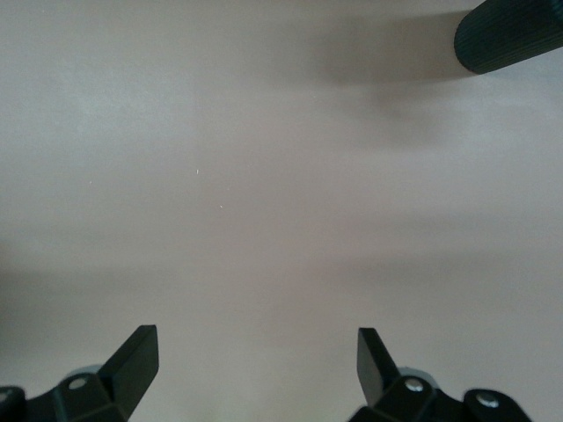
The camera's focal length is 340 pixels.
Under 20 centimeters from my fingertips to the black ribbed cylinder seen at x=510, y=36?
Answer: no
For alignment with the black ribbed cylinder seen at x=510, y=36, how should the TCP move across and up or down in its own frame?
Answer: right by 27.5 centimeters / up by 23.5 centimeters
